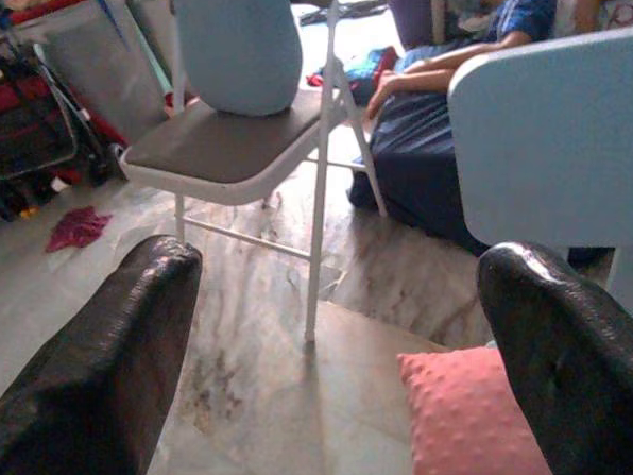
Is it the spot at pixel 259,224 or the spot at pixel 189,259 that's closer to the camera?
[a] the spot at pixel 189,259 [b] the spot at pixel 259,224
a

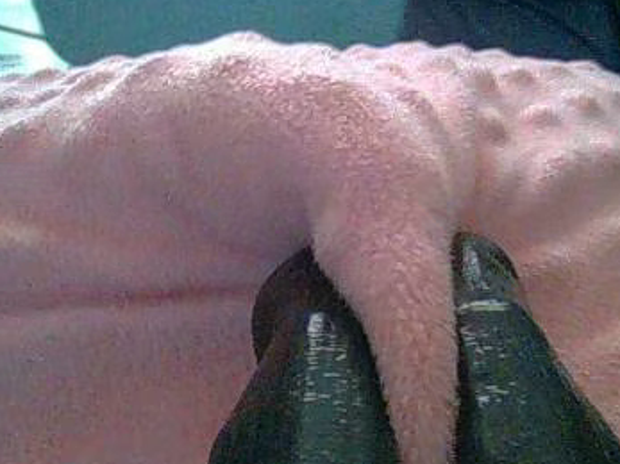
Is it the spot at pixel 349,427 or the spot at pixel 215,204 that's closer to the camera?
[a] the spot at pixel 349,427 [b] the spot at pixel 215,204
a

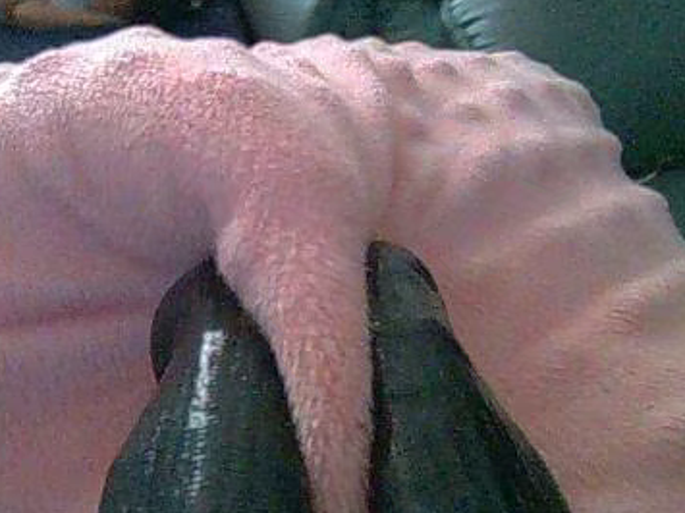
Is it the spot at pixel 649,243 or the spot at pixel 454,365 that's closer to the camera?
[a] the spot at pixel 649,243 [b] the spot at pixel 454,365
b

